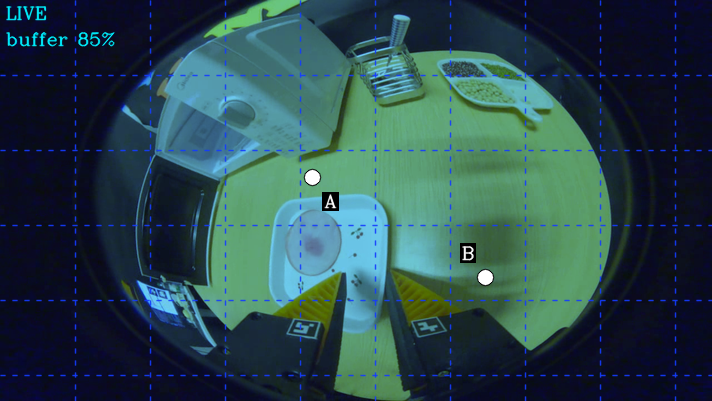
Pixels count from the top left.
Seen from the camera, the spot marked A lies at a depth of ten inches.
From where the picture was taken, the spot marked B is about five inches away.
